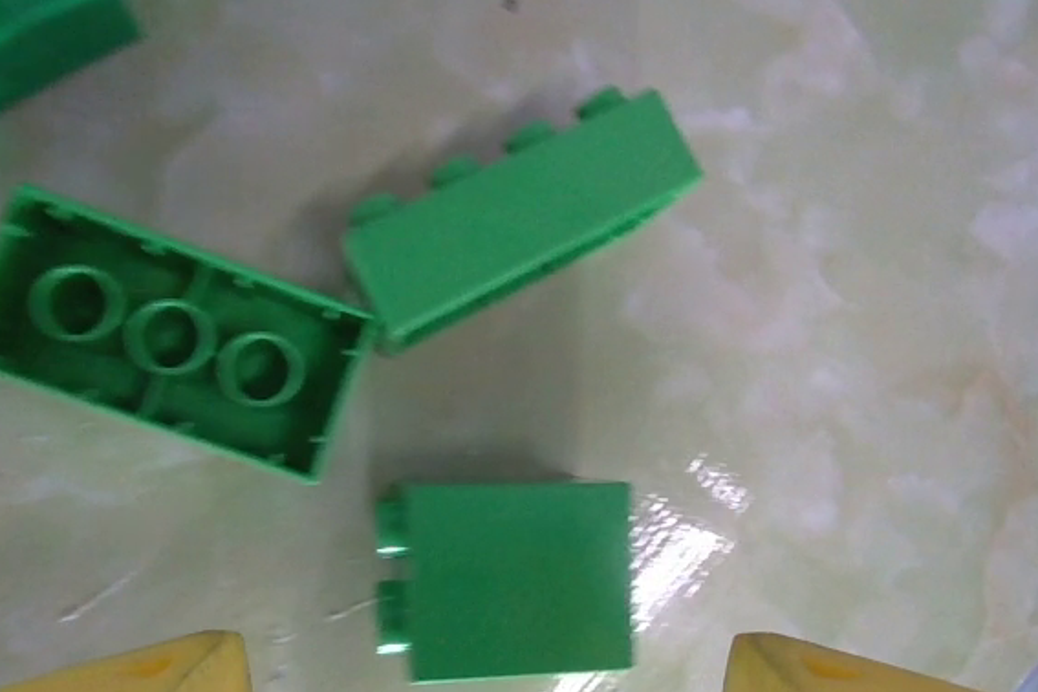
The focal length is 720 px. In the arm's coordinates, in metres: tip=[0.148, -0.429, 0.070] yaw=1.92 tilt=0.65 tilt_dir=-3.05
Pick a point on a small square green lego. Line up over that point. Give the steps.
Small square green lego: pixel (515, 581)
Where the gripper would land: (460, 596)
Error right in the image: about 0.009 m
Error up in the image: about 0.002 m
Image right, in the arm's axes = (cos(yaw), sin(yaw)) = (cos(1.92), sin(1.92)) = (-0.342, 0.940)
Image up, in the arm's axes = (-sin(yaw), cos(yaw)) = (-0.940, -0.342)
Move = error right * image right + error up * image up = 0.009 * (-0.342, 0.940) + 0.002 * (-0.940, -0.342) = (-0.005, 0.008) m
Target = tip + move = (0.148, -0.429) + (-0.005, 0.008) = (0.143, -0.421) m
Distance to move = sqrt((-0.005)^2 + 0.008^2) = 0.009 m
Lined up to begin with (within 0.02 m)? 0.009 < 0.02, so yes
